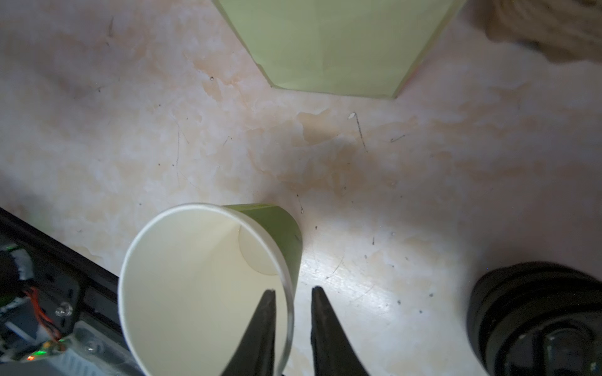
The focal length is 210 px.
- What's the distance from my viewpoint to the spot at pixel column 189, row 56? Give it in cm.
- I'd say 22.0 cm.
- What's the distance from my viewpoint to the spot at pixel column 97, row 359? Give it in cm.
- Roughly 24.2 cm.
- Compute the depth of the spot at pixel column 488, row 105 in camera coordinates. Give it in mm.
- 164 mm, roughly.
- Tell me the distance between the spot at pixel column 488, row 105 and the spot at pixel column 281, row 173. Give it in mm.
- Around 174 mm.
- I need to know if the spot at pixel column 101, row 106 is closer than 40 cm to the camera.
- Yep.
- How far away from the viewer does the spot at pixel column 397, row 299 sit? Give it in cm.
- The spot at pixel column 397, row 299 sits about 17.9 cm away.
